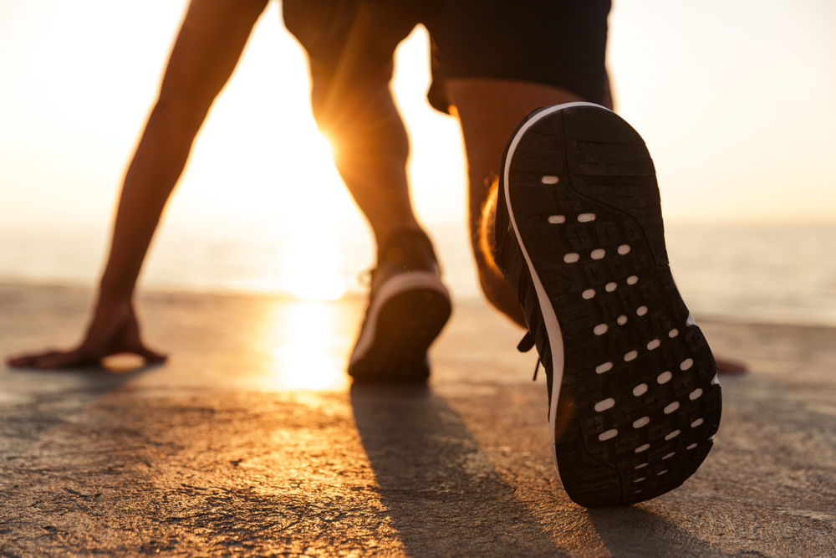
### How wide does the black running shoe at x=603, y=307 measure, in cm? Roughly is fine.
Approx. 10 cm

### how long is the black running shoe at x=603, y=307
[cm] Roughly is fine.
Approx. 27 cm

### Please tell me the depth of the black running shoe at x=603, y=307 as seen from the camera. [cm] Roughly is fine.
Approx. 47 cm

